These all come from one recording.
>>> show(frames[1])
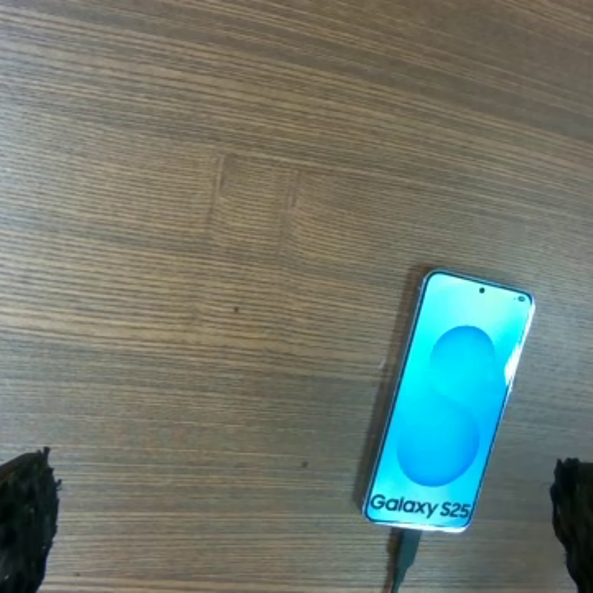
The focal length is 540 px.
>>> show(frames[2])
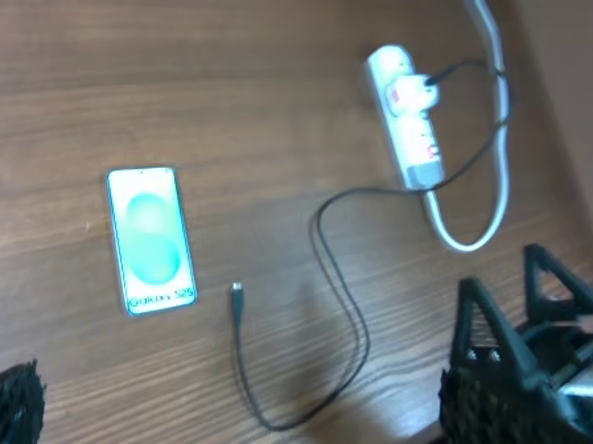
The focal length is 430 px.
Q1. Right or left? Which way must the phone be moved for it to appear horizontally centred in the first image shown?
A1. left

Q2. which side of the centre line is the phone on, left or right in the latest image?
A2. left

